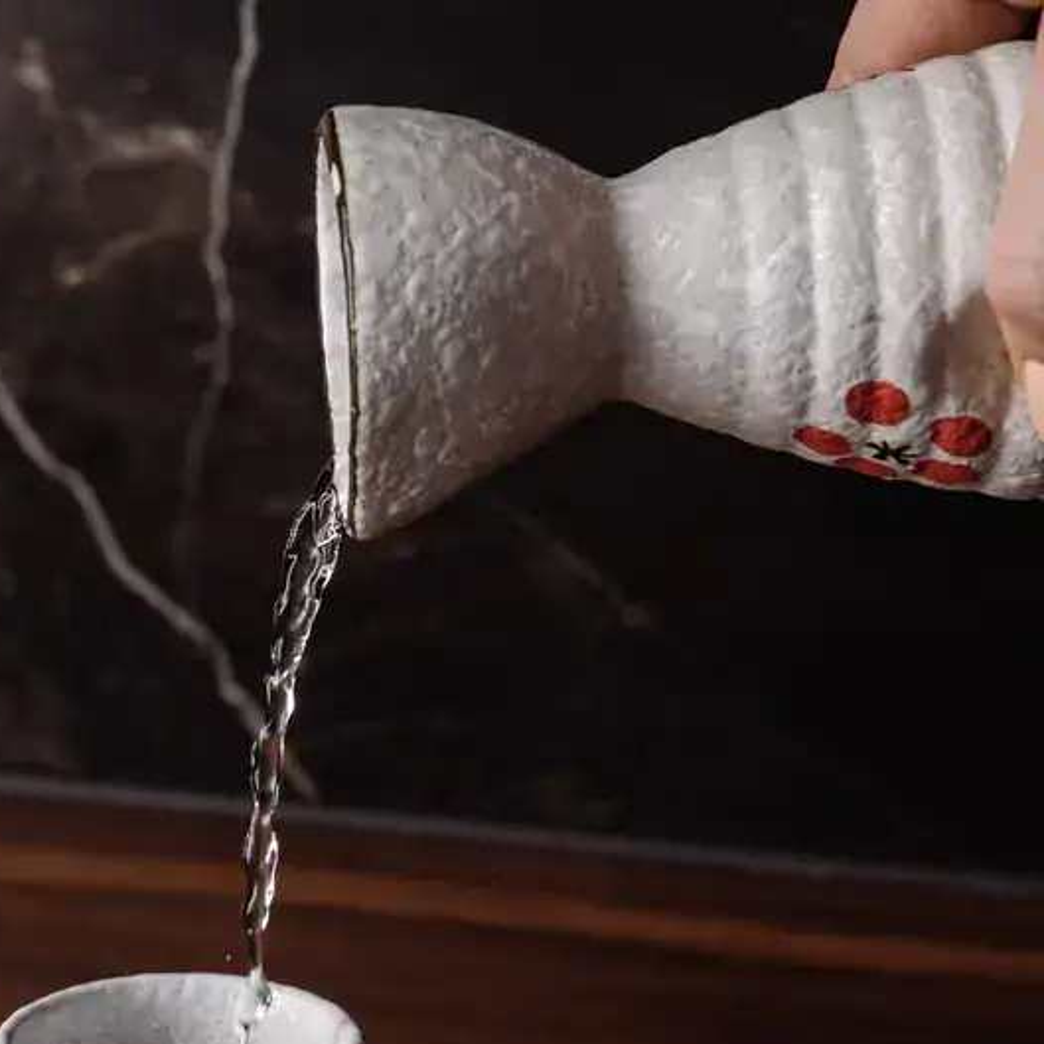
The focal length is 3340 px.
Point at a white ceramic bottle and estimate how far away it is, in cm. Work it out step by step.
Location: (677, 291)
Endpoints: (322, 314), (985, 267)
Apparent span = √((985 − 322)² + (314 − 267)²) = 665 px
Actual span ≈ 8.3 cm
Depth = focal length × actual span ÷ apparent span = 3340 × 8.3 ÷ 665 = 41.7 cm
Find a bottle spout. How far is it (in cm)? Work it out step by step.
Location: (454, 304)
Endpoints: (435, 506), (466, 119)
Apparent span = √((466 − 435)² + (506 − 119)²) = 388 px
Actual span ≈ 4.8 cm
Depth = focal length × actual span ÷ apparent span = 3340 × 4.8 ÷ 388 = 41.3 cm
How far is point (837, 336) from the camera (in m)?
0.412
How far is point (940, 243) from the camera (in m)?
0.406
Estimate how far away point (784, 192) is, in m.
0.413
